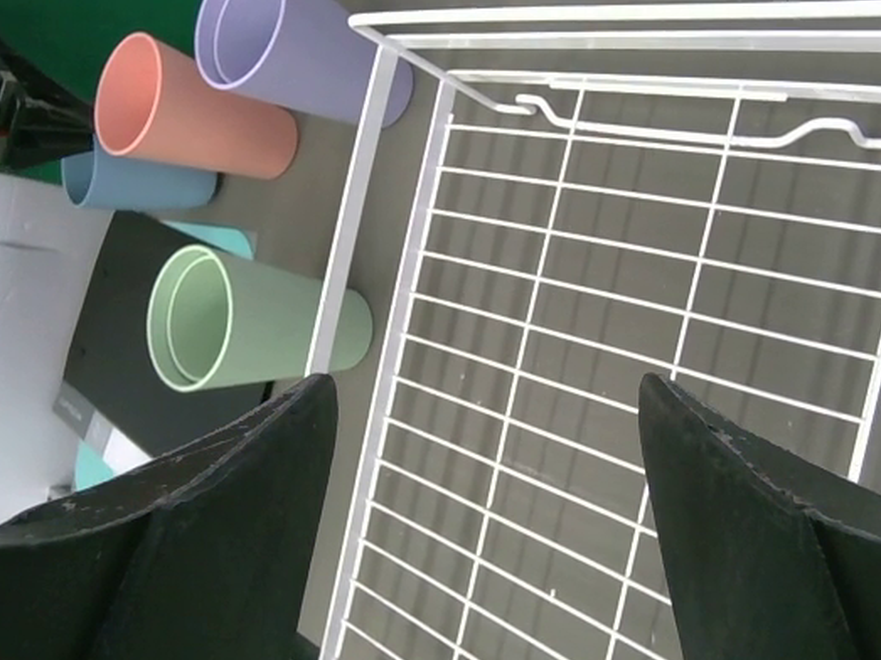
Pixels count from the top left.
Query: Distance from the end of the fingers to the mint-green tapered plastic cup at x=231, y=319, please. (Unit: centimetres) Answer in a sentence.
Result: It measures 26.6 centimetres.
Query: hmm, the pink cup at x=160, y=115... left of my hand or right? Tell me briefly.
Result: Left.
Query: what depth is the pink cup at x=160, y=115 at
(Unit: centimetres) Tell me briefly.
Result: Estimated at 44.0 centimetres.
